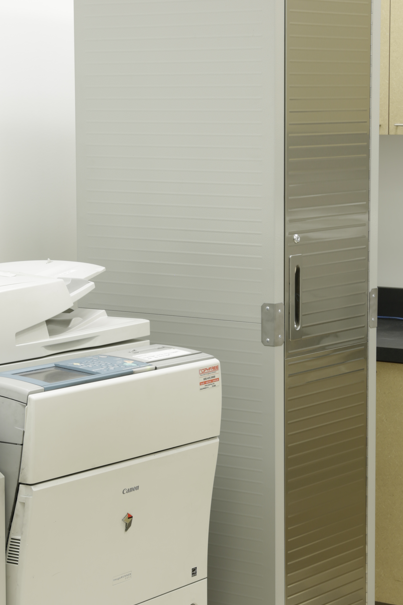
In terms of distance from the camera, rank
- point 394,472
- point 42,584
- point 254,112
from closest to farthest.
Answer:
point 42,584 → point 254,112 → point 394,472

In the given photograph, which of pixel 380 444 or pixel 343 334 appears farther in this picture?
pixel 380 444

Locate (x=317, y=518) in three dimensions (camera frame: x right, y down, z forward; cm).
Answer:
(29, 54, 270)

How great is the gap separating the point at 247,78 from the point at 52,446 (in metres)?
0.99

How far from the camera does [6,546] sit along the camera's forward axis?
199 cm

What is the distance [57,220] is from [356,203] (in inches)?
32.7

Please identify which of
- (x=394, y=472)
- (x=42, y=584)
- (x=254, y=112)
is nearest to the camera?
(x=42, y=584)

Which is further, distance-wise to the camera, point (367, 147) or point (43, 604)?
point (367, 147)

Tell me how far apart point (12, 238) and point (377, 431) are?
4.26 feet

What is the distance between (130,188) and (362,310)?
2.22ft

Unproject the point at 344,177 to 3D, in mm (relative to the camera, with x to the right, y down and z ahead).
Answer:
(354, -310, 2675)

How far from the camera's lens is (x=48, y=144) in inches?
116

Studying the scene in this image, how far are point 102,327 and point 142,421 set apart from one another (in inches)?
12.6

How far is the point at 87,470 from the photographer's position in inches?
81.2

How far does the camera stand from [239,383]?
260 centimetres

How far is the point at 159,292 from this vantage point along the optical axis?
2680mm

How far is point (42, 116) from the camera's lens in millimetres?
2927

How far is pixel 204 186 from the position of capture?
2.56 metres

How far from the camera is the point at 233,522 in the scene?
264cm

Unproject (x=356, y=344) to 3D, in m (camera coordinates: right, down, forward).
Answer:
(0.40, 0.11, 2.78)

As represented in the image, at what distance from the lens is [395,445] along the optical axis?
3317 millimetres

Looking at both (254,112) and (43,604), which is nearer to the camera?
(43,604)

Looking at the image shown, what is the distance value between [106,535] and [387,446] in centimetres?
142
